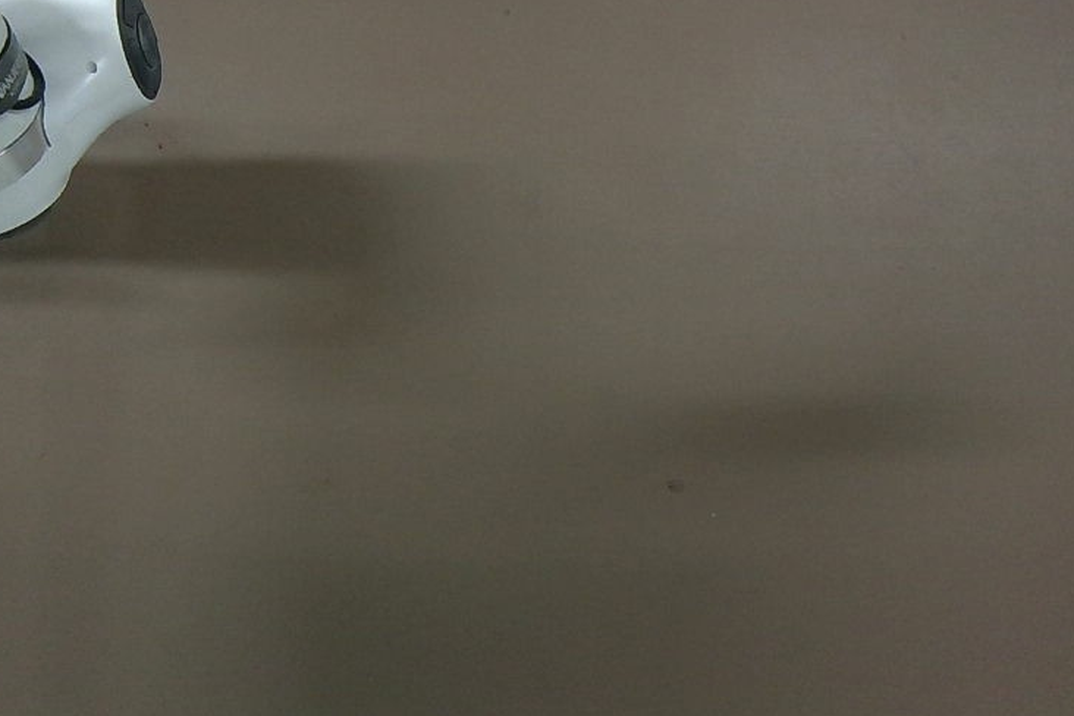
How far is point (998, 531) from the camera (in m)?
0.836
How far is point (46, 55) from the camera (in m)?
0.557
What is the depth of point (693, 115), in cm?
86.6
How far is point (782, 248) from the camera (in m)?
0.852
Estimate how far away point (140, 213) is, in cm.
85.2
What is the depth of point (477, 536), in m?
0.835
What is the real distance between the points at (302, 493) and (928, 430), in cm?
52.8
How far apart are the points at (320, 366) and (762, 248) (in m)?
0.387
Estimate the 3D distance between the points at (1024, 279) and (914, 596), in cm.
28.2
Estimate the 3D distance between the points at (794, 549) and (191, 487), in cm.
50.8
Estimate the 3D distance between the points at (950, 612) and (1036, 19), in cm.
51.5
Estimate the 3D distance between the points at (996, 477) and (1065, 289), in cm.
17.0
